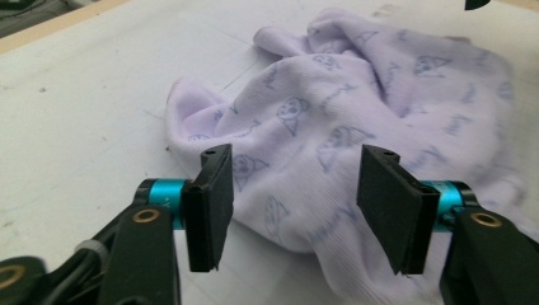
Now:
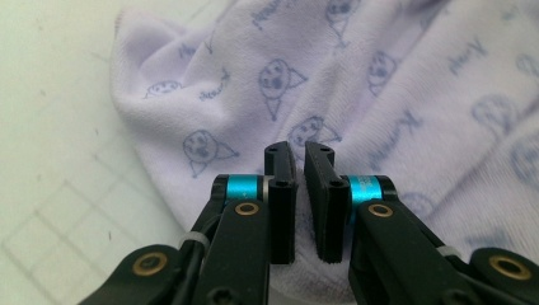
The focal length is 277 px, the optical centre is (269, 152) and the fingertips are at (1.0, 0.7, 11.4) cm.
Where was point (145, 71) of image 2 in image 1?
[187, 125]
